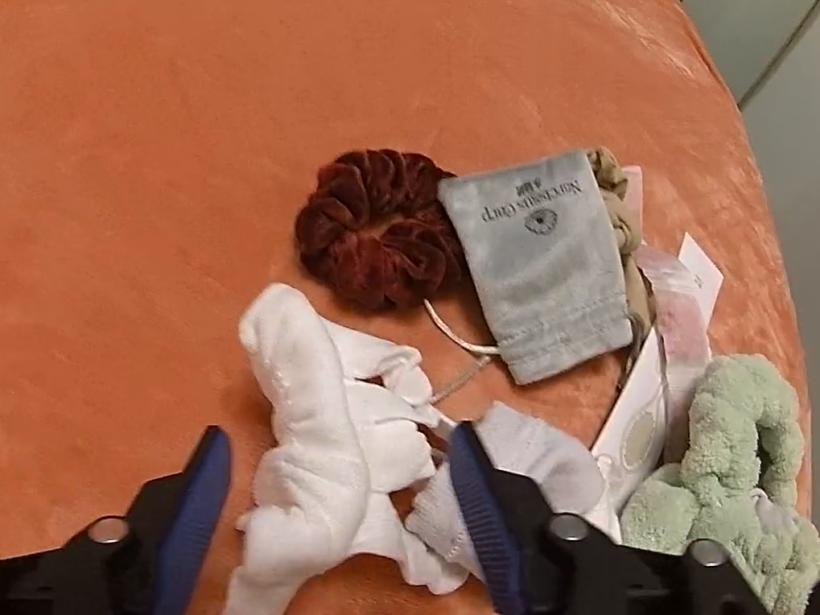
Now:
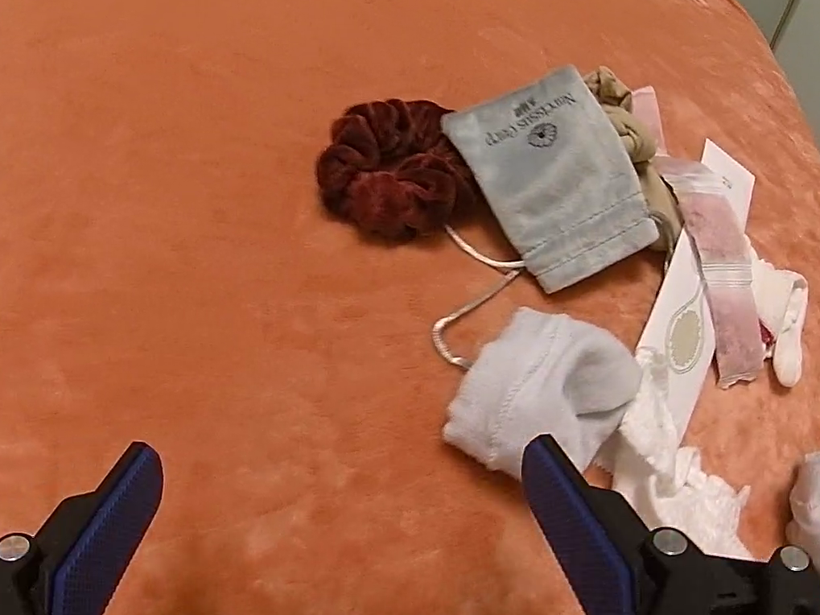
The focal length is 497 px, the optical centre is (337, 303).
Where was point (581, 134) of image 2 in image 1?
[580, 226]
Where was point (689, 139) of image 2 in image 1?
[662, 224]
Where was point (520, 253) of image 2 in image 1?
[496, 340]
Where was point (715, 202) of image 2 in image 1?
[687, 303]
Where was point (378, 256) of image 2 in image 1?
[352, 326]
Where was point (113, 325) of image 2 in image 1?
[57, 370]
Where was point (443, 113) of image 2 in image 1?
[441, 176]
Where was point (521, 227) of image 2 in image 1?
[503, 314]
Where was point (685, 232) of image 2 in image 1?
[654, 330]
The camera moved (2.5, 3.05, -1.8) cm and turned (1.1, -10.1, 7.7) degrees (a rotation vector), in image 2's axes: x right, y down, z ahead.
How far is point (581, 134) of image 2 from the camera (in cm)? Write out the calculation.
Same point in image 1: (580, 226)
Lens distortion: too large to triangulate
Depth by eye ≈ 20.2 cm
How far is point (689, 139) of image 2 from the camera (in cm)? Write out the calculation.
Same point in image 1: (662, 224)
Lens distortion: too large to triangulate
Depth by eye ≈ 27.4 cm
